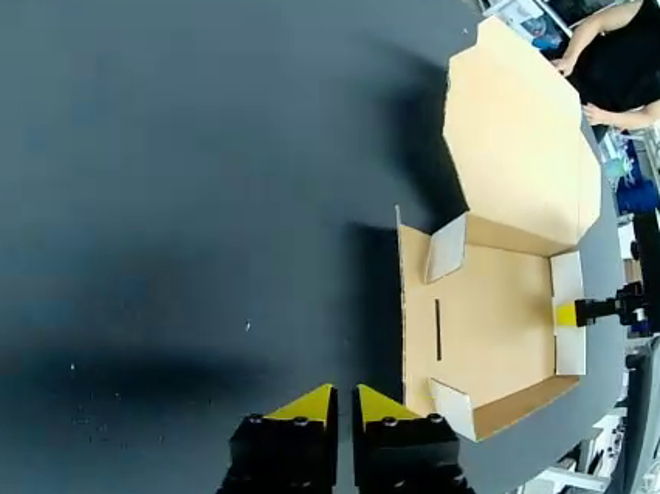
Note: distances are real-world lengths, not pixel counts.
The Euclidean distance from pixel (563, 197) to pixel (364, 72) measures 0.218 metres.
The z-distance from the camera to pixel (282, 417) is 0.083 metres.
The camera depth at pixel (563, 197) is 0.256 metres.
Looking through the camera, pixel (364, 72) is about 0.241 metres away.
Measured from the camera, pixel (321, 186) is 0.199 metres away.
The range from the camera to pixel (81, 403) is 0.113 metres.
